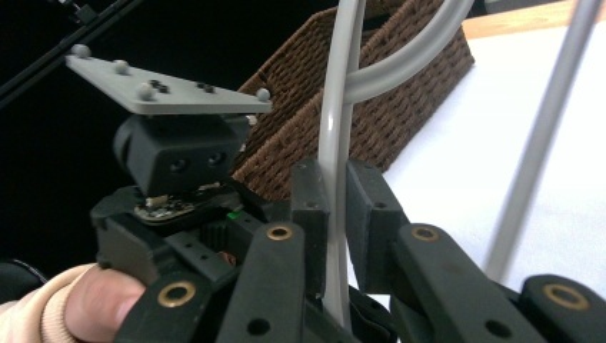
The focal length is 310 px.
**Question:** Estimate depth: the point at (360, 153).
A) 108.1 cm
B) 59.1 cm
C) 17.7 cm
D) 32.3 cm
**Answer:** D

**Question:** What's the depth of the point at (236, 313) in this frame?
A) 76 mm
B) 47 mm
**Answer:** B

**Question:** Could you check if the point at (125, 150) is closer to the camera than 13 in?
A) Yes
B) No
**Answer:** A

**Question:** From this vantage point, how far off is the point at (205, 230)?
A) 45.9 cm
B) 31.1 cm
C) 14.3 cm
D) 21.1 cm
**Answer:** C

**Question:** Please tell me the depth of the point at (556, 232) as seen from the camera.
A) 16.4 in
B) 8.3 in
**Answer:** B

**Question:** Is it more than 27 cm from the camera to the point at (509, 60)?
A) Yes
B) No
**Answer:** A

